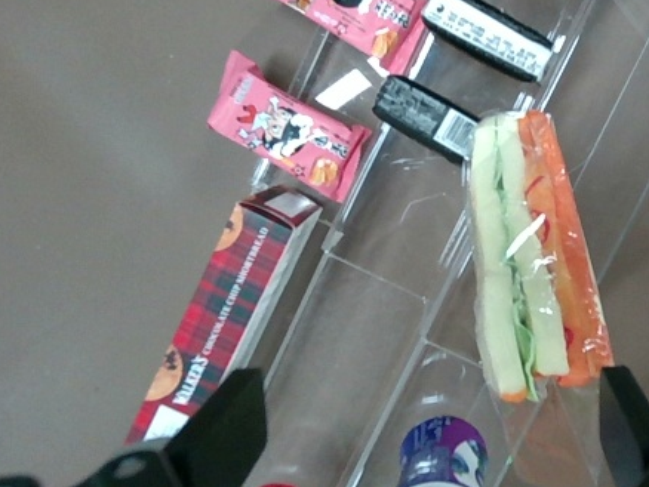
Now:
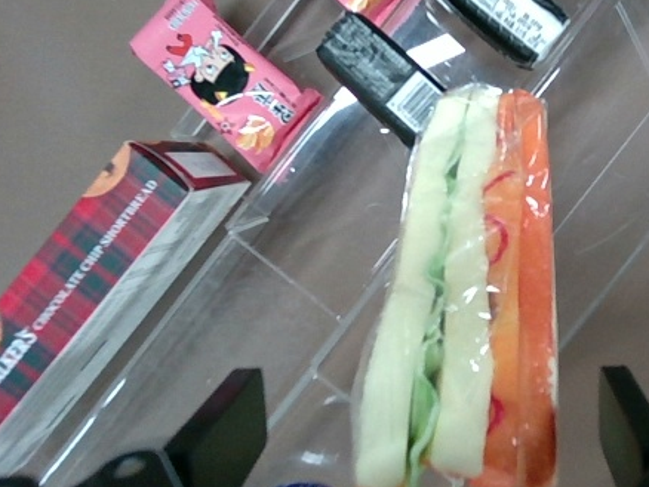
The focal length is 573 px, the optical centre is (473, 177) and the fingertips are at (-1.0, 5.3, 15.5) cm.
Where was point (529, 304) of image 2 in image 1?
[573, 264]
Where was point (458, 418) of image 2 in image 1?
[547, 343]
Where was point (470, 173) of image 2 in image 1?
[512, 183]
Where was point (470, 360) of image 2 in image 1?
[545, 308]
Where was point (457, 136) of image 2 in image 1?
[495, 157]
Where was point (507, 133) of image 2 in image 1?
[530, 148]
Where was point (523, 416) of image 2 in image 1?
[586, 334]
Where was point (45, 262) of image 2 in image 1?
[200, 305]
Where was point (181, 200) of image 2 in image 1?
[288, 237]
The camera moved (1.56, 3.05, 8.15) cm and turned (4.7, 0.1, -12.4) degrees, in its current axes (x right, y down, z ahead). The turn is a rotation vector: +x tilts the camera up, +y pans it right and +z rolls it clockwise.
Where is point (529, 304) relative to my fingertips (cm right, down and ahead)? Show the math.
Same point in image 1: (573, 264)
Lens distortion: small, but the shift is too small to rely on once the turn is undone
Estimated depth ≈ 16.1 cm
Right of the camera = (x − centre x) × depth ÷ focal length = (529 − 473) × 16.1 ÷ 573 = 1.6 cm
Down from the camera = (y − centre y) × depth ÷ focal length = (304 − 177) × 16.1 ÷ 573 = 3.6 cm
Offset = (right, down, depth) − fingertips = (1.6, 3.6, 16.1) − (-1.0, 5.3, 15.5) = (2.6, -1.7, 0.6) cm
If I closed now, would that point be between the fingertips? maybe
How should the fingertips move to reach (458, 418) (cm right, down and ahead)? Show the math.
Same point in image 1: (547, 343)
Lens distortion: small
With the camera's turn undone = (547, 343) rotated by (-4.7, -0.1, 12.4) degrees = (505, 407)
Shift in x = 505 − 458 = 47 px
Pixels from centre = 505 − 473 = 32 px
Depth = (focal length × move right − pixels from centre × move ahead) ÷ shift = (573 × 1.56 − 32 × 8.15) ÷ 47 = (893.88 − 260.8) ÷ 47 = 633.08 ÷ 47 = 13.5 cm
Right of the camera = (x − centre x) × depth ÷ focal length = (458 − 473) × 13.5 ÷ 573 = -0.4 cm
Down from the camera = (y − centre y) × depth ÷ focal length = (418 − 177) × 13.5 ÷ 573 = 5.7 cm
Offset = (right, down, depth) − fingertips = (-0.4, 5.7, 13.5) − (-1.0, 5.3, 15.5) = (0.6, 0.4, -2.0) cm
If I closed now, would that point be between the fingertips? yes
